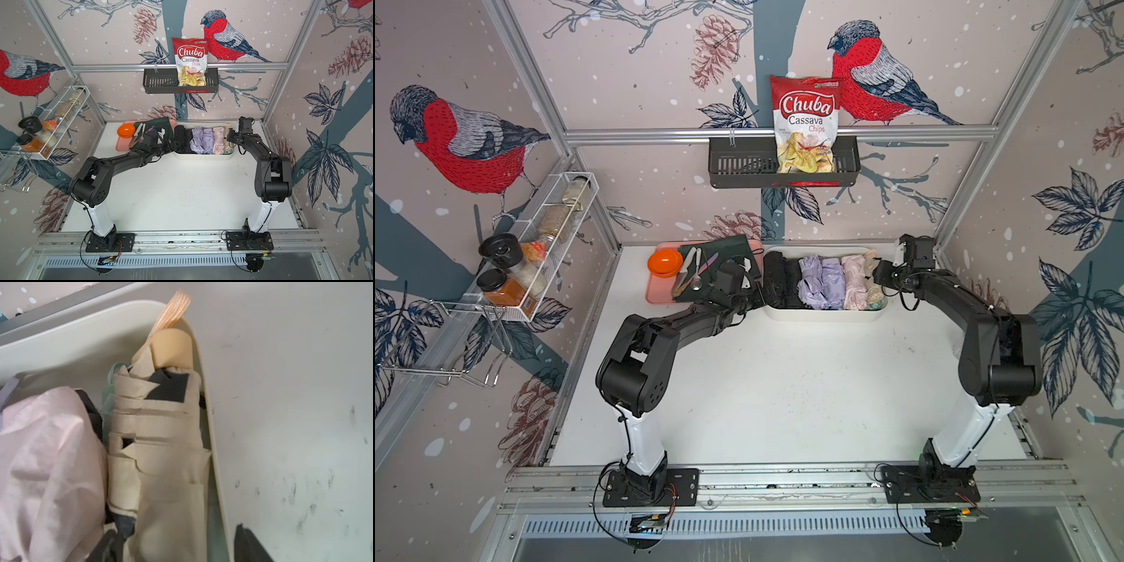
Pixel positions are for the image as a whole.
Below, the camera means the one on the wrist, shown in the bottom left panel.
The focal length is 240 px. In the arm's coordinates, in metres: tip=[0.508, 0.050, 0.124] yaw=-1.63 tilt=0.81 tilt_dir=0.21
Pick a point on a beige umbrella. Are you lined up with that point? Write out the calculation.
Beige umbrella: pixel (158, 459)
Spot straight below the gripper: (178, 539)
Gap right in the image: about -0.009 m
Gap up in the image: about 0.030 m
Image right, in the arm's axes = (cos(yaw), sin(yaw)) = (cos(-1.63), sin(-1.63)) = (-0.059, -0.998)
Image up, in the arm's axes = (-sin(yaw), cos(yaw)) = (0.998, -0.059)
Move = gap right * image right + gap up * image up = -0.009 * (-0.059, -0.998) + 0.030 * (0.998, -0.059) = (0.030, 0.007) m
Goal = tip + move = (0.508, 0.050) + (0.030, 0.007) = (0.538, 0.057) m
Distance to move = sqrt(0.030^2 + 0.007^2) = 0.031 m
Lined up (within 0.02 m)? 0.031 >= 0.02, so no
